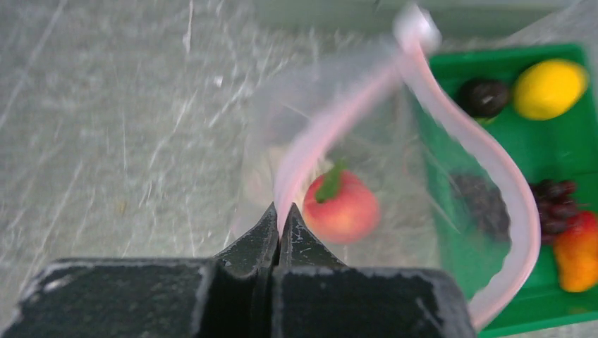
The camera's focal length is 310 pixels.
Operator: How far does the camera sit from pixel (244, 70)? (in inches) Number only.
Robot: 17.9
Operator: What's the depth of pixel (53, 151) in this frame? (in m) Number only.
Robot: 0.426
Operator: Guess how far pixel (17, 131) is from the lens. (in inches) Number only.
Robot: 16.7
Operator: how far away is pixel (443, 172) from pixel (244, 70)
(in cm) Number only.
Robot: 33.0
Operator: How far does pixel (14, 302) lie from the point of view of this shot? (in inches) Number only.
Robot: 15.9
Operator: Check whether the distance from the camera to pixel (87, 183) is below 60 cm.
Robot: yes
